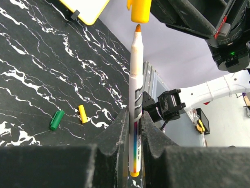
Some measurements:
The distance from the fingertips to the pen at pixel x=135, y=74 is 45 millimeters.
